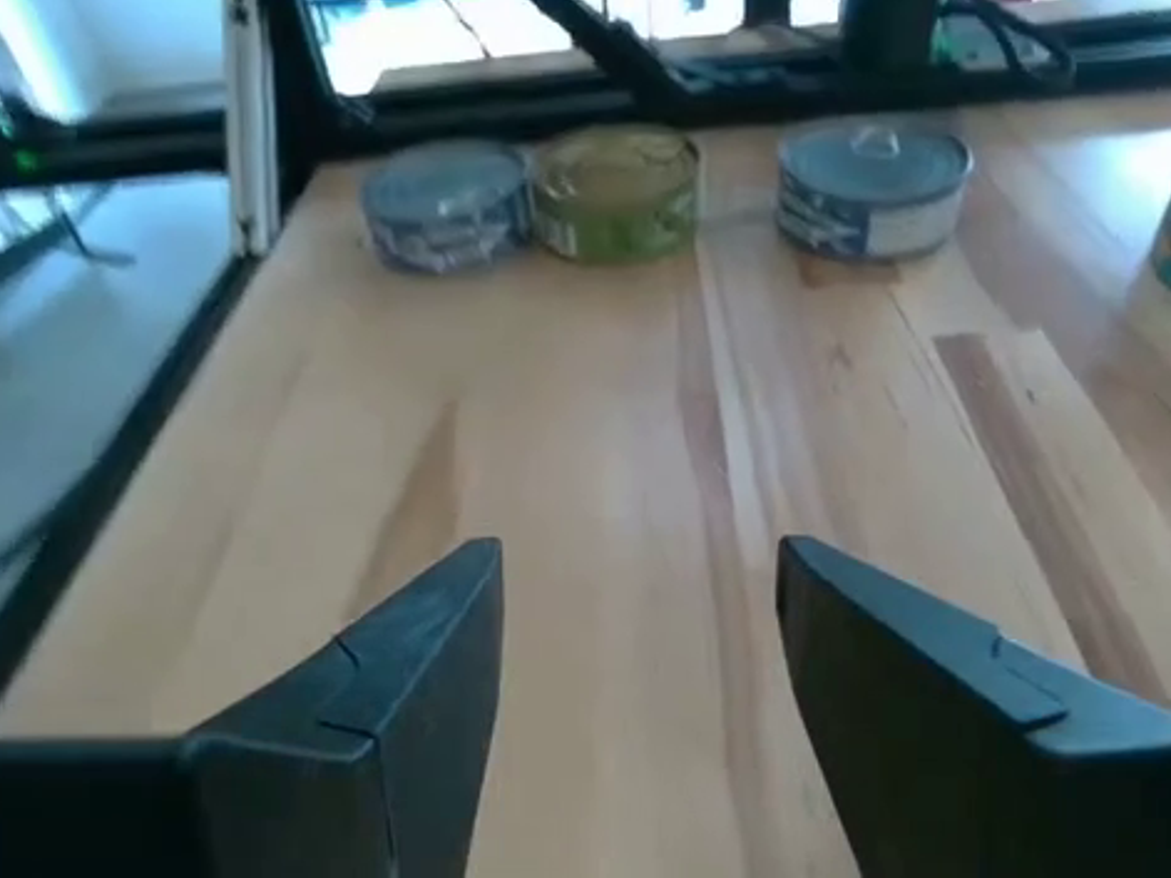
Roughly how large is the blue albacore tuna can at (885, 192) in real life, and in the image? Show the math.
Physical size ≈ 7.8 cm
Opposite edges: (779, 192), (960, 192)
Size in the image = 960 − 779 = 181 px
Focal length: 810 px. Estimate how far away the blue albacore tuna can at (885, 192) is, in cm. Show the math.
Depth = focal length × physical size ÷ size in the image = 810 × 7.8 ÷ 181 = 34.9 cm
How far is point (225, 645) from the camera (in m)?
0.250
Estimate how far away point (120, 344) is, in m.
1.889
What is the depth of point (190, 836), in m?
0.036
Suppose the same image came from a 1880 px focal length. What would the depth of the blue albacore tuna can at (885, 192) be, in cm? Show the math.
Depth = focal length × physical size ÷ size in the image = 1880 × 7.8 ÷ 181 = 81.0 cm
